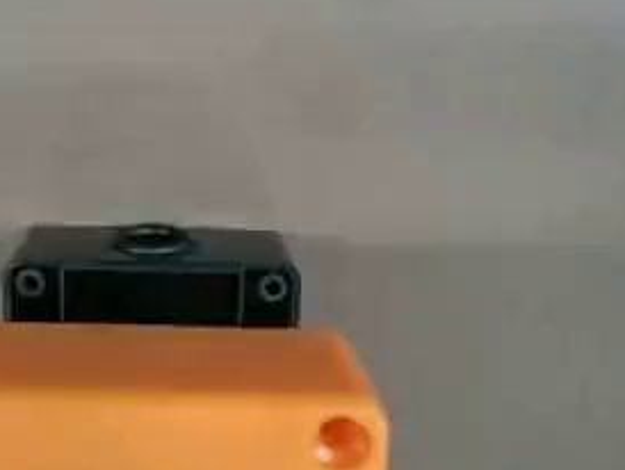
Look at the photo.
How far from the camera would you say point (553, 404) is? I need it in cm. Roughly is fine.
27 cm.

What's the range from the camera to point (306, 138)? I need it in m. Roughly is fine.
0.24 m.

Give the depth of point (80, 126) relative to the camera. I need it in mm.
225 mm.

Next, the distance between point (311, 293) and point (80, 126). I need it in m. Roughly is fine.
0.08 m.

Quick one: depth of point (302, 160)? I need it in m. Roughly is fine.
0.24 m.

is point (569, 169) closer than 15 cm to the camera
No.

